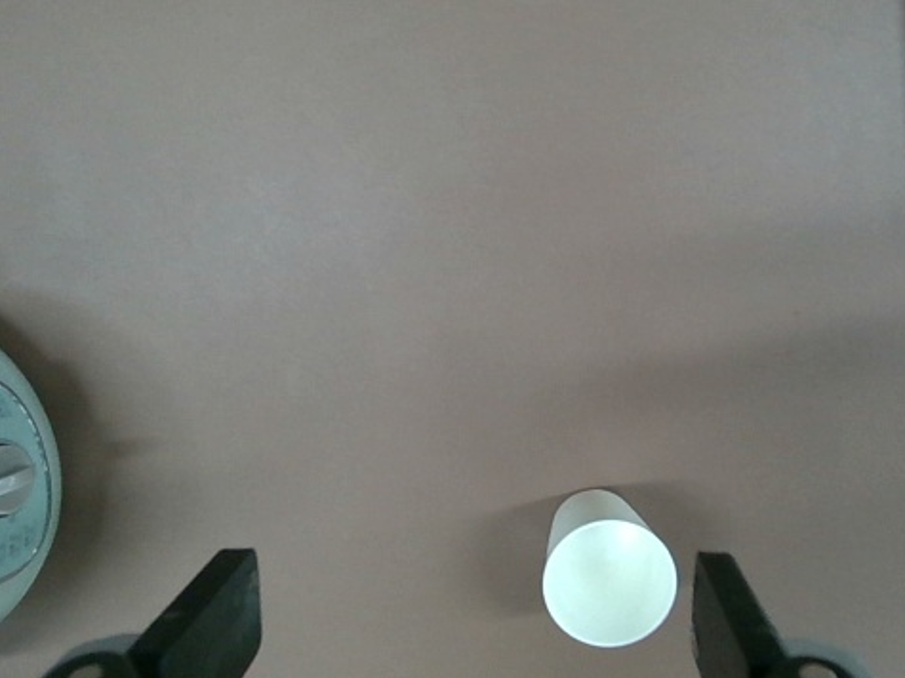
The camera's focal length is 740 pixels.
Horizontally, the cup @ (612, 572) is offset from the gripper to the right.
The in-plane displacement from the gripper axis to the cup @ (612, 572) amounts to 6 centimetres right and 11 centimetres down.
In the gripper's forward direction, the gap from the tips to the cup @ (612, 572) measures 24 centimetres.
